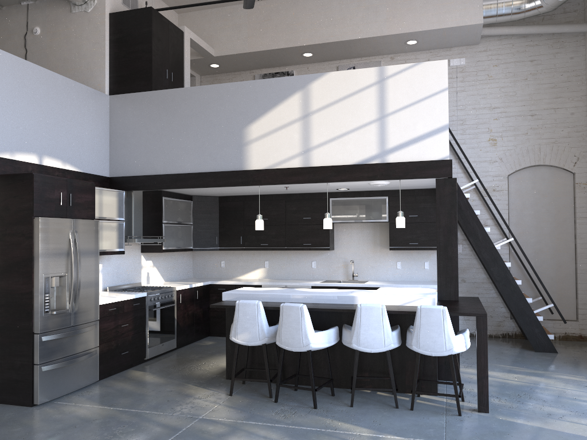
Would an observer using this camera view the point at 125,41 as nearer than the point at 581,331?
Yes

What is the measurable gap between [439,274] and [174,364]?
3392 mm

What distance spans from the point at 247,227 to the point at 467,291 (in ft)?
12.0

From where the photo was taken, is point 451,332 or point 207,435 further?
point 451,332

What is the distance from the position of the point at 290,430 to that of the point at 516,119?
6107 millimetres

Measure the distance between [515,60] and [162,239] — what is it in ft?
19.7

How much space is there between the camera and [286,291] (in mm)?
5705

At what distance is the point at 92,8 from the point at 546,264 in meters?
7.53

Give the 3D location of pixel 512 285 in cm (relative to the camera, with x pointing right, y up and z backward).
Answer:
(300, -78, -694)

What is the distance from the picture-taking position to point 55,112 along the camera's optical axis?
5876 mm

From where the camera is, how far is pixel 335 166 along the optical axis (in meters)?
5.87

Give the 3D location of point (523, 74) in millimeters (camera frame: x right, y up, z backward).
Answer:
(3544, 2373, -7846)

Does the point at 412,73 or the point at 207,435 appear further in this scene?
the point at 412,73

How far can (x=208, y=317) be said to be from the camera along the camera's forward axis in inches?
318

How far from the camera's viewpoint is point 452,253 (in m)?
5.49

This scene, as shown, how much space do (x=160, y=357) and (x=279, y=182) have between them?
9.25ft

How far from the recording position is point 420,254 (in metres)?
7.85

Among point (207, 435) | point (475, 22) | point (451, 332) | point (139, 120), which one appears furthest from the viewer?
point (475, 22)

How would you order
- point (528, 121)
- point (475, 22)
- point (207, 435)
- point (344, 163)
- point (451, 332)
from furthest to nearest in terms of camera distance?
point (528, 121)
point (475, 22)
point (344, 163)
point (451, 332)
point (207, 435)

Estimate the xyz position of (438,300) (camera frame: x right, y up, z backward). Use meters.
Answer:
(1.56, -0.78, -5.48)

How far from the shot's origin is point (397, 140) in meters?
5.69

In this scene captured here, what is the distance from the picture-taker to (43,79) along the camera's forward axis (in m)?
5.71

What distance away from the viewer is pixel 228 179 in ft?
20.5
